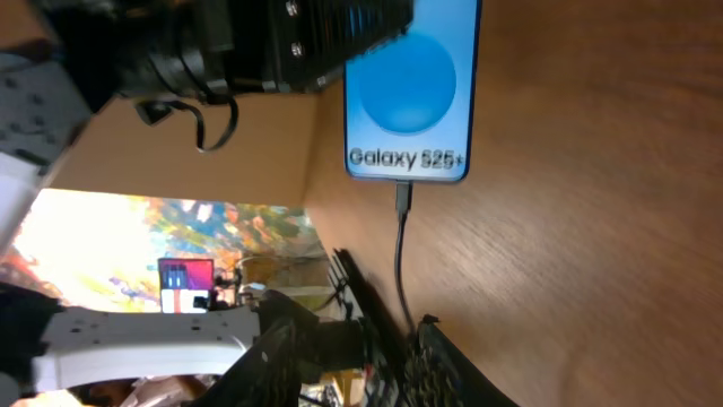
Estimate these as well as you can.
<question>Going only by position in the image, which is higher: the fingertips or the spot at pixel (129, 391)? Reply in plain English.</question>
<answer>The fingertips are higher in the image.</answer>
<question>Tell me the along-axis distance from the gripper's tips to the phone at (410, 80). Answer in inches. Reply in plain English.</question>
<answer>The approach-axis offset between the TCP and the phone at (410, 80) is 5.8 inches.</answer>
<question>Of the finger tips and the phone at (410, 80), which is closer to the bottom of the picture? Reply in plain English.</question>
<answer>The finger tips are nearer the bottom of the picture than the phone at (410, 80).</answer>
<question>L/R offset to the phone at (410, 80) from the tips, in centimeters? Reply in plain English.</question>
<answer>The off-center distance of the phone at (410, 80) from the gripper centerline is 2.9 centimeters right.</answer>
